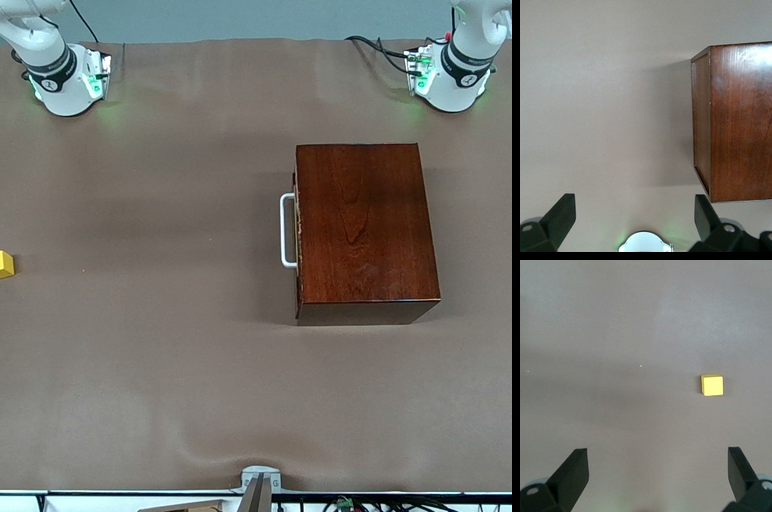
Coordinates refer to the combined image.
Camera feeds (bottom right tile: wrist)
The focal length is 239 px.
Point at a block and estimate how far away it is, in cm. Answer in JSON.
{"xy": [712, 384], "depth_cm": 62.4}
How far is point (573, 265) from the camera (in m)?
0.626
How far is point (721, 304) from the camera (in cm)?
64.0
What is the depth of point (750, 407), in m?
0.675
